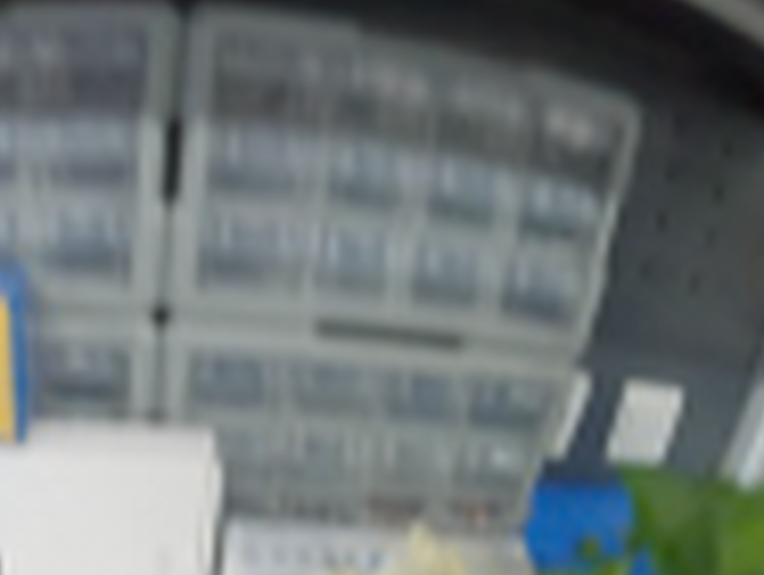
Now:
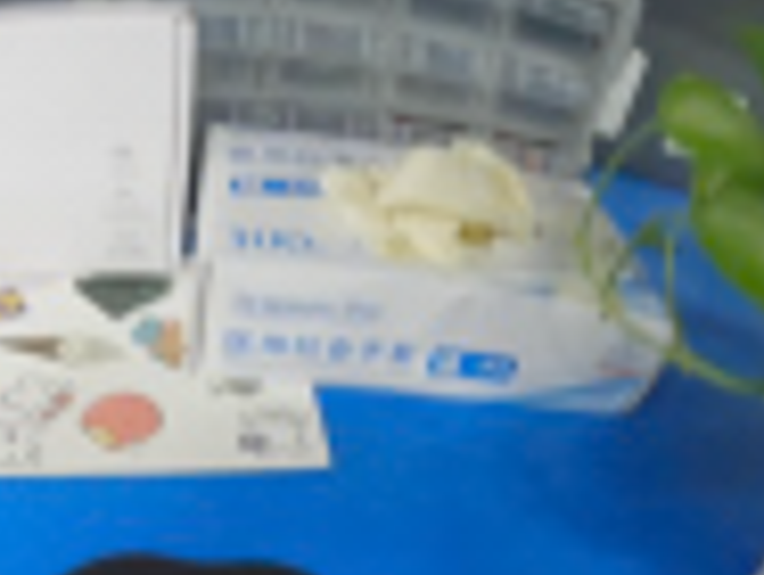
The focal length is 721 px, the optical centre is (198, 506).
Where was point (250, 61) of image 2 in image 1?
[261, 467]
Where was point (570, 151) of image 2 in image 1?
[511, 508]
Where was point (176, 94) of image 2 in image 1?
[205, 512]
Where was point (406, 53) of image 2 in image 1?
[381, 453]
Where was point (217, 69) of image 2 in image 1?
[236, 472]
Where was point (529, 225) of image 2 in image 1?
out of view
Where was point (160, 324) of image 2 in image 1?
out of view
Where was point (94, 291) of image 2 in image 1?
out of view
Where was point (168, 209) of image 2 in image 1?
out of view
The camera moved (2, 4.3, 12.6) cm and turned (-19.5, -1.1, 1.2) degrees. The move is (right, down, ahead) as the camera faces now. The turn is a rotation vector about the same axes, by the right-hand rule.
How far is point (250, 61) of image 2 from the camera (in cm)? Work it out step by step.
Match in image 1: (261, 467)
Lens distortion: too large to triangulate
Depth by eye: about 32.4 cm
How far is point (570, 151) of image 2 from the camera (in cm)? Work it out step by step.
Match in image 1: (511, 508)
Lens distortion: too large to triangulate
Depth by eye: about 35.6 cm
